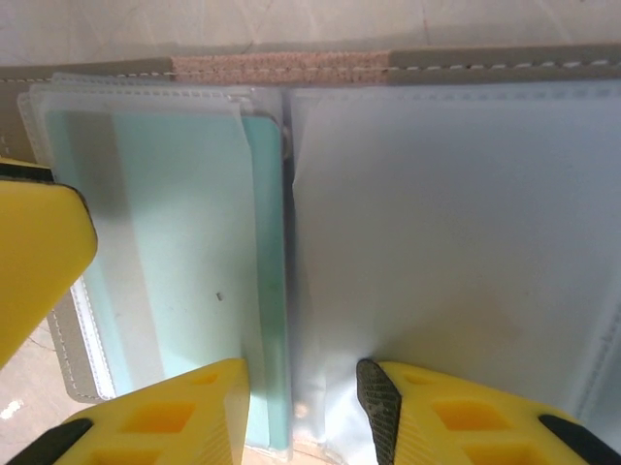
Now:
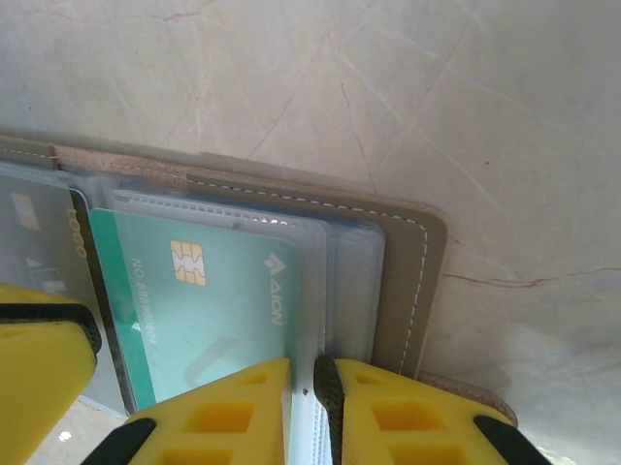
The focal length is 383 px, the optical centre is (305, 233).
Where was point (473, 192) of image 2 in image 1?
[557, 42]
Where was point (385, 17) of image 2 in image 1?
out of view
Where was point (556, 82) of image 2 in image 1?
out of view
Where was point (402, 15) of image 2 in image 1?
out of view
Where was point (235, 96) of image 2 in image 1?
out of view
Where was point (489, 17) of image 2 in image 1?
out of view
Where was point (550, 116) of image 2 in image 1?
out of view
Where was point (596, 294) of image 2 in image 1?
out of view
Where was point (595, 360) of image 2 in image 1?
out of view
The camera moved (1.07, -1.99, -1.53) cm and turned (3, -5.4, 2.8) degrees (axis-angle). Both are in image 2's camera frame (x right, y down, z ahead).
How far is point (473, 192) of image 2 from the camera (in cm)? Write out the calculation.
Match in image 1: (557, 42)
Lens distortion: small
Corrected for the turn = (557, 42) rotated by (-3, 5.4, -2.8) degrees = (595, 41)
Shift in y = 41 - 192 = -151 px
Pixels from centre = 41 - 233 = -192 px
Depth = (focal length × move down - pixels from centre × move ahead) / shift = (383 × (-1.99) - (-192) × (-1.53)) / (-151) = (-762.17 - 293.76) / (-151) = -1055.93 / (-151) = 7.0 cm
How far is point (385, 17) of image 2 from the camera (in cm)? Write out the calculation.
Match in image 1: out of view, so can't triangulate
Depth by eye ≈ 6.3 cm
